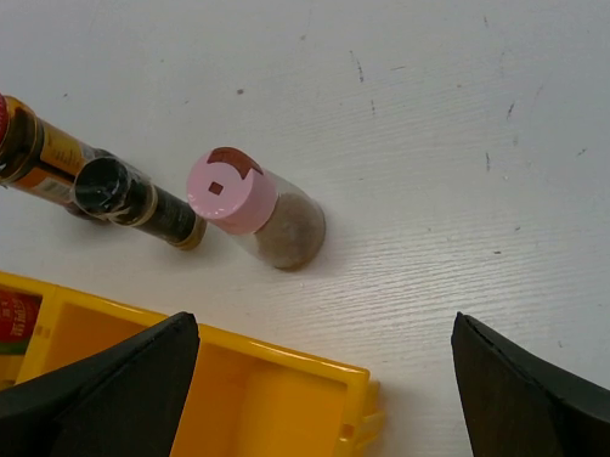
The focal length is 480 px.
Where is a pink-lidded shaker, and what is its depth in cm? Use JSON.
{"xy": [275, 221], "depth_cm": 31.4}
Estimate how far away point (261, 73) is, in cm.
42.5
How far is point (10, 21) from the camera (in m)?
0.543
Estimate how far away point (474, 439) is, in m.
0.124
